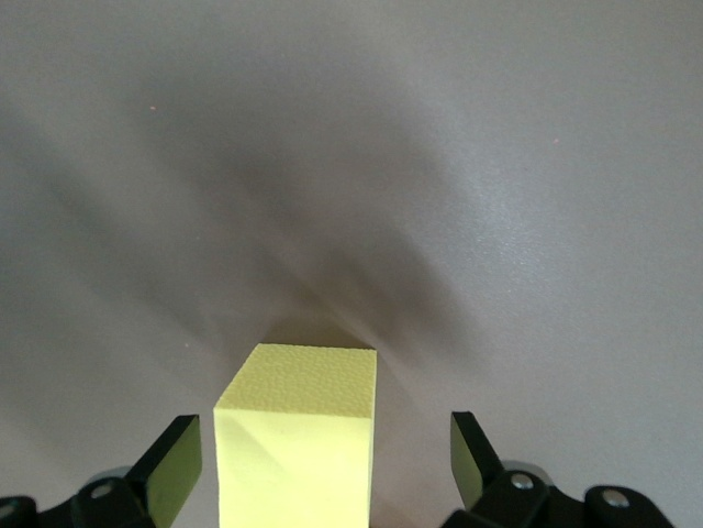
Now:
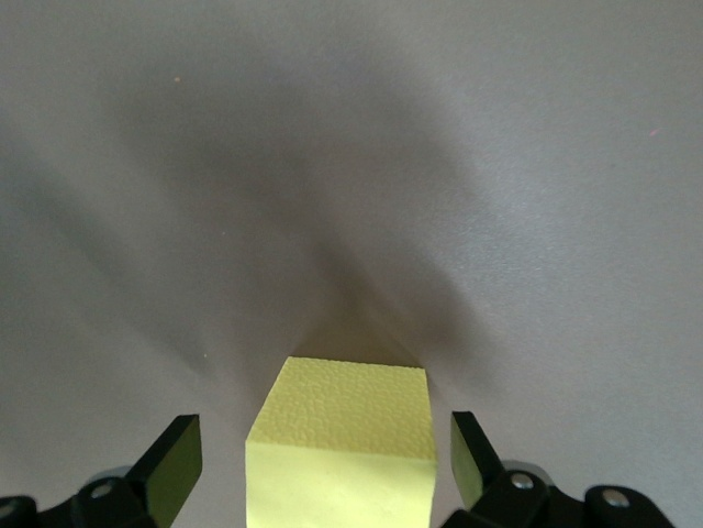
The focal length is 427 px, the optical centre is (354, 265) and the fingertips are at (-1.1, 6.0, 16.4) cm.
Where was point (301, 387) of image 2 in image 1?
[266, 367]
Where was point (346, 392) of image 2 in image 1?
[304, 369]
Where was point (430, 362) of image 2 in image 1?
[382, 344]
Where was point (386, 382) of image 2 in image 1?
[340, 361]
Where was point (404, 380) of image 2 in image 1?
[357, 359]
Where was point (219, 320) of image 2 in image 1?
[199, 313]
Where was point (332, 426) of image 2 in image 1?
[288, 396]
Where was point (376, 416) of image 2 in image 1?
[326, 387]
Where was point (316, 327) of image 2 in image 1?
[282, 316]
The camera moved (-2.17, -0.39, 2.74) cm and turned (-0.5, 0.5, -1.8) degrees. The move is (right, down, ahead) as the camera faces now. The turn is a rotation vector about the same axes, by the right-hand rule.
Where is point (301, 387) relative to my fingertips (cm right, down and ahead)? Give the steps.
In image 1: (266, 367)
Lens distortion: small
Corrected for the turn = (266, 367) rotated by (0.5, -0.5, 1.8) degrees = (259, 360)
Disparity in x = 259 - 301 = -42 px
Pixels from centre = 259 - 354 = -95 px
Depth = (focal length · move right - pixels from centre · move ahead) / disparity = (427 · (-2.17) - (-95) · 2.74) / (-42) = (-926.59 - (-260.3)) / (-42) = -666.29 / (-42) = 15.9 cm
Right of the camera = (x - centre x) · depth / focal length = (301 - 354) · 15.9 / 427 = -2.0 cm
Down from the camera = (y - centre y) · depth / focal length = (387 - 265) · 15.9 / 427 = 4.5 cm
Offset = (right, down, depth) - fingertips = (-2.0, 4.5, 15.9) - (-1.1, 6.0, 16.4) = (-0.9, -1.5, -0.5) cm
Would the fingertips close on that exact spot? maybe
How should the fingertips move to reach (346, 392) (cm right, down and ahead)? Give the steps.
In image 1: (304, 369)
Lens distortion: small
Corrected for the turn = (304, 369) rotated by (0.5, -0.5, 1.8) degrees = (297, 363)
Disparity in x = 297 - 346 = -49 px
Pixels from centre = 297 - 354 = -57 px
Depth = (focal length · move right - pixels from centre · move ahead) / disparity = (427 · (-2.17) - (-57) · 2.74) / (-49) = (-926.59 - (-156.18)) / (-49) = -770.41 / (-49) = 15.7 cm
Right of the camera = (x - centre x) · depth / focal length = (346 - 354) · 15.7 / 427 = -0.3 cm
Down from the camera = (y - centre y) · depth / focal length = (392 - 265) · 15.7 / 427 = 4.7 cm
Offset = (right, down, depth) - fingertips = (-0.3, 4.7, 15.7) - (-1.1, 6.0, 16.4) = (0.8, -1.3, -0.7) cm
Would the fingertips close on that exact spot? maybe
